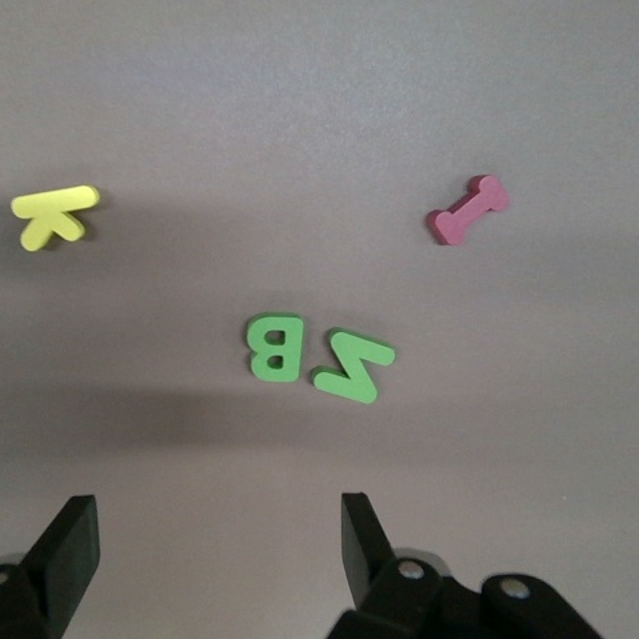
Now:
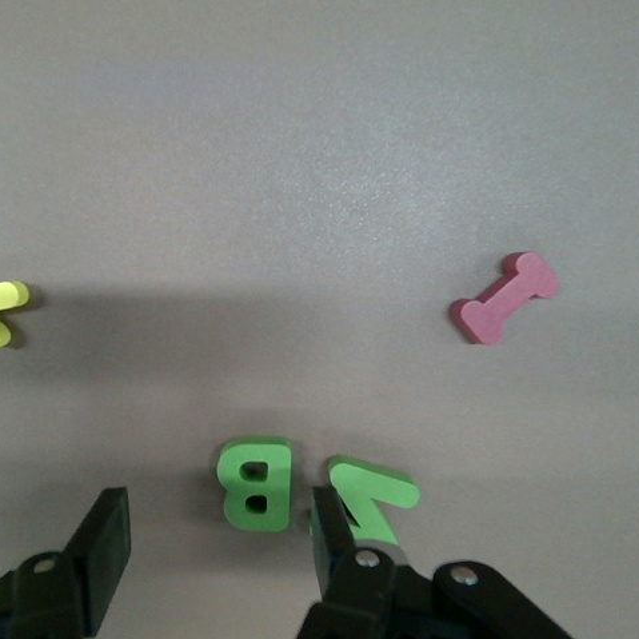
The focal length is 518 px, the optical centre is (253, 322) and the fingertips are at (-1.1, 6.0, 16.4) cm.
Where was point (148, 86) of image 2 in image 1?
[200, 21]
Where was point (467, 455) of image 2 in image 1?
[432, 329]
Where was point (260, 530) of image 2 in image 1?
[278, 381]
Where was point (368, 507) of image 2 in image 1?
[357, 364]
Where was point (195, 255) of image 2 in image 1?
[234, 168]
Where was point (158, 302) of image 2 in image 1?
[202, 205]
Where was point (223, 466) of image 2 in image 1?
[251, 334]
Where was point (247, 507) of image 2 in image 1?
[268, 364]
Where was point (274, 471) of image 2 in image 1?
[289, 338]
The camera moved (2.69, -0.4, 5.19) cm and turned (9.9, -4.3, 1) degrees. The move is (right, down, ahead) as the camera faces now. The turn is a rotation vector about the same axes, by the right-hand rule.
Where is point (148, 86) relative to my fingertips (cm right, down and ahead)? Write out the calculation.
In image 1: (200, 21)
Lens distortion: small
Without the rotation = (200, 21) rotated by (-9.9, 4.3, -1) degrees = (238, 132)
Shift in x = 238 - 148 = 90 px
Pixels from centre = 238 - 253 = -15 px
Depth = (focal length * move right - pixels from centre * move ahead) / shift = (518 * 2.69 - (-15) * 5.19) / 90 = (1393.42 - (-77.85)) / 90 = 1471.27 / 90 = 16.3 cm
Right of the camera = (x - centre x) * depth / focal length = (148 - 253) * 16.3 / 518 = -3.3 cm
Down from the camera = (y - centre y) * depth / focal length = (86 - 322) * 16.3 / 518 = -7.4 cm
From the fingertips = (right, down, depth) - fingertips = (-3.3, -7.4, 16.3) - (-1.1, 6.0, 16.4) = (-2.2, -13.4, -0.1) cm
Between the fingers? no
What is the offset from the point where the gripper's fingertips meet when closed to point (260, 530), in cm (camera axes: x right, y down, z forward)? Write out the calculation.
In image 1: (278, 381)
Lens distortion: small
Without the rotation = (278, 381) rotated by (-9.9, 4.3, -1) degrees = (321, 474)
Shift in x = 321 - 260 = 61 px
Pixels from centre = 321 - 253 = 68 px
Depth = (focal length * move right - pixels from centre * move ahead) / shift = (518 * 2.69 - 68 * 5.19) / 61 = (1393.42 - 352.92) / 61 = 1040.5 / 61 = 17.1 cm
Right of the camera = (x - centre x) * depth / focal length = (260 - 253) * 17.1 / 518 = 0.2 cm
Down from the camera = (y - centre y) * depth / focal length = (530 - 322) * 17.1 / 518 = 6.9 cm
From the fingertips = (right, down, depth) - fingertips = (0.2, 6.9, 17.1) - (-1.1, 6.0, 16.4) = (1.3, 0.9, 0.7) cm
Between the fingers? maybe
